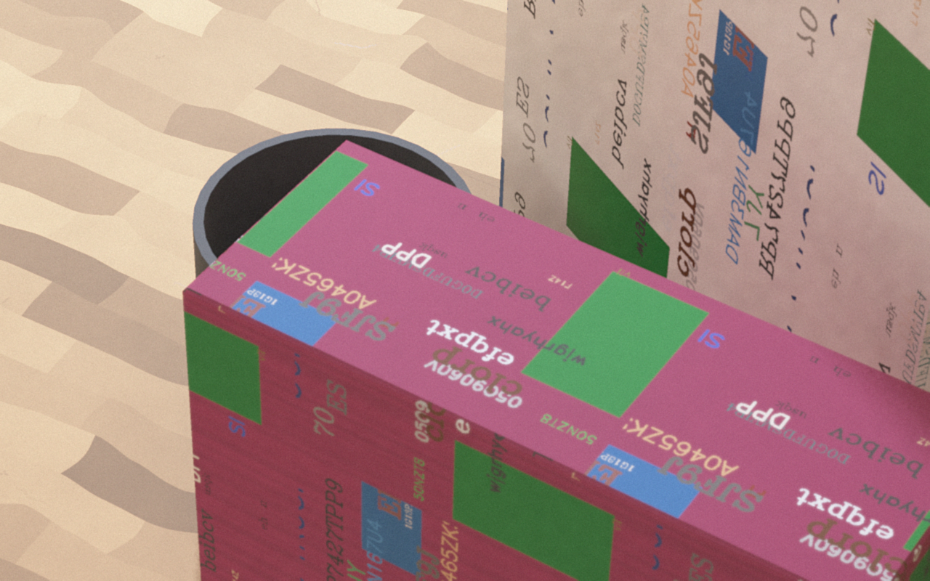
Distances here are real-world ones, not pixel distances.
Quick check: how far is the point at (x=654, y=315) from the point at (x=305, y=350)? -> 7.2cm
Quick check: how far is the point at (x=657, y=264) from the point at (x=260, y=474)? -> 16.8cm
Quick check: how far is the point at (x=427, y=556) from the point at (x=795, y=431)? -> 8.5cm
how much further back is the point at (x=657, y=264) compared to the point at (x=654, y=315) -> 15.6cm
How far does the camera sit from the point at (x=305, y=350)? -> 54.3cm
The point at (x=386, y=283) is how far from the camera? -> 55.7cm
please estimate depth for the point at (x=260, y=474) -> 57.8cm
